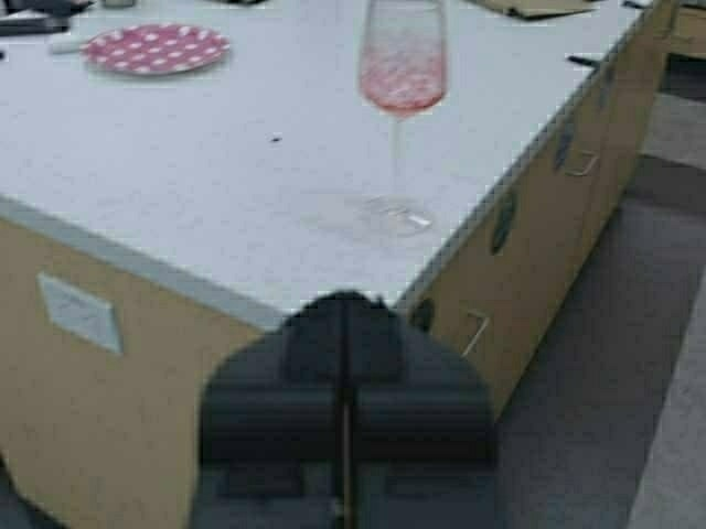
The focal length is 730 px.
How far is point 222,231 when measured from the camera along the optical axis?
693 millimetres

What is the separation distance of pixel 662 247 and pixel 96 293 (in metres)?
1.798

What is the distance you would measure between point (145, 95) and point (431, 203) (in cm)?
43.4

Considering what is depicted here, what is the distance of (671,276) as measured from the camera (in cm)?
202.9

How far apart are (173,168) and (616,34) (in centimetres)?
77.5

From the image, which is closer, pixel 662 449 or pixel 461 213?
pixel 461 213

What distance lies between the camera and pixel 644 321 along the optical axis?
6.143ft

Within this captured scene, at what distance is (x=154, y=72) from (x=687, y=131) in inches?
91.92

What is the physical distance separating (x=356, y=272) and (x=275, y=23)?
27.00 inches

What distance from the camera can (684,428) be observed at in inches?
62.55

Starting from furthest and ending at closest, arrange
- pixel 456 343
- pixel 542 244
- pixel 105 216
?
pixel 542 244, pixel 456 343, pixel 105 216

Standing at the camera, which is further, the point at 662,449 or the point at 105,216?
the point at 662,449

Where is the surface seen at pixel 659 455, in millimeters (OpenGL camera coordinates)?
(632, -356, -1530)

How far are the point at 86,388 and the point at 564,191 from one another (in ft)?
2.880

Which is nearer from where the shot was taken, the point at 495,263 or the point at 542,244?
the point at 495,263

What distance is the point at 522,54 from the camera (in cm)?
109.3

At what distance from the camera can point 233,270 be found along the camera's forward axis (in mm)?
644

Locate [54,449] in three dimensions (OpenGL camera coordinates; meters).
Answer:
(-0.452, -0.246, -1.098)

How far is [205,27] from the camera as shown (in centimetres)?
116.5

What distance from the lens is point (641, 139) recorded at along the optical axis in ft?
7.596

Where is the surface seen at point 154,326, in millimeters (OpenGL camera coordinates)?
(-207, -43, -755)

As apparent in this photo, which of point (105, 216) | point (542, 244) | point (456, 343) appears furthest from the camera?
point (542, 244)

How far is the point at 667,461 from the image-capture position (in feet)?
4.978
